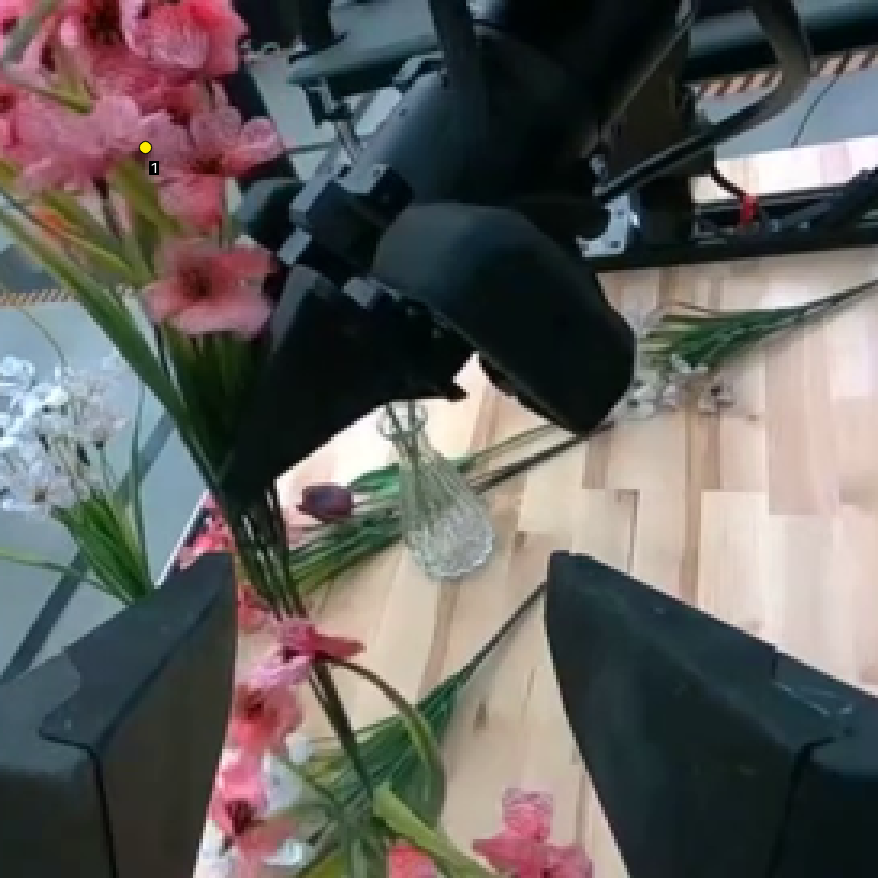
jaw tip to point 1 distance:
5.4 in
